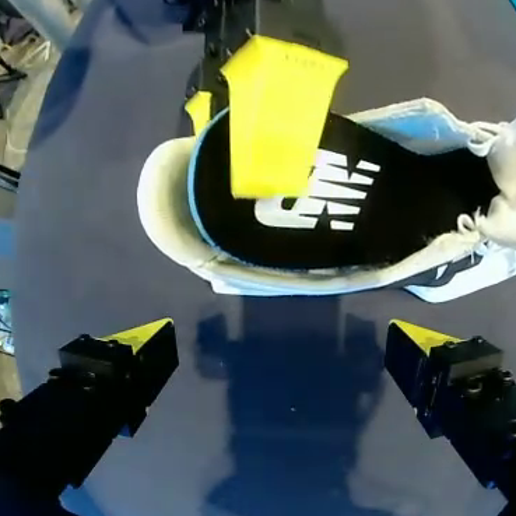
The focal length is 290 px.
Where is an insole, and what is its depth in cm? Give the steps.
Position in the image: (382, 199)
Endpoints: (341, 266), (345, 118)
Span in pixels = √((345 - 341)² + (266 - 118)²) = 148 px
Actual span ≈ 5.6 cm
Depth = focal length · actual span / span in pixels = 290 · 5.6 / 148 = 11.0 cm
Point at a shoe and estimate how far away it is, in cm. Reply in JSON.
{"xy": [428, 203], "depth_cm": 11.6}
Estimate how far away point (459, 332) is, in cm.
18.8
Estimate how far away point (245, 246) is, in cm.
10.2
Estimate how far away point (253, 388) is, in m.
0.19
